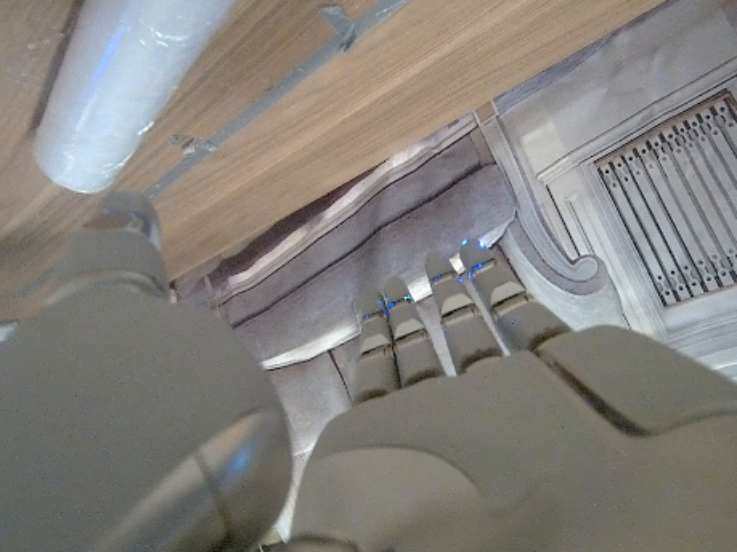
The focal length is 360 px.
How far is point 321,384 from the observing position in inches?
25.92

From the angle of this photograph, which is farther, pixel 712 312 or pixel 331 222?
pixel 331 222

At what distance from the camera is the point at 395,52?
0.305 meters

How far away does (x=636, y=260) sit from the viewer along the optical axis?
42.8 cm

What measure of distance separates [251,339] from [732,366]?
70.7 cm

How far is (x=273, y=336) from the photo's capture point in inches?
26.99

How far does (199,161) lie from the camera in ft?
1.133

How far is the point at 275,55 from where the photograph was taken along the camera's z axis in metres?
0.256

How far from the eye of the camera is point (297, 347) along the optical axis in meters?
0.669

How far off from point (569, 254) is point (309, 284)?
16.20 inches

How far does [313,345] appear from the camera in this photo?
0.654m

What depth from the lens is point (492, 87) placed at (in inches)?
17.41

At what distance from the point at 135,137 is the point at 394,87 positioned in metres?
0.235

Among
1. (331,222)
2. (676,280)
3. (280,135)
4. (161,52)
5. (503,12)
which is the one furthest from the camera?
(331,222)

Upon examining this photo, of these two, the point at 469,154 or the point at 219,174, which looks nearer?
the point at 219,174

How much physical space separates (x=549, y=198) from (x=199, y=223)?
467 millimetres

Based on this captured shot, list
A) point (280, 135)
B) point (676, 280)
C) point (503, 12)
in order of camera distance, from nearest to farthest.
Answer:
1. point (503, 12)
2. point (280, 135)
3. point (676, 280)

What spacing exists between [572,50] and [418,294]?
0.333 metres

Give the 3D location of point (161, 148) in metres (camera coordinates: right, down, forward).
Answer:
(-0.175, -0.099, 0.306)

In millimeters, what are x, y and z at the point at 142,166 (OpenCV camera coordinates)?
(-198, -88, 317)

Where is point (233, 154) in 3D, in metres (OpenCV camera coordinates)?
(-0.135, -0.111, 0.361)

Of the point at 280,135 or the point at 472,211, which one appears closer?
the point at 280,135

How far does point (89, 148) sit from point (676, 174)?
1.816 feet
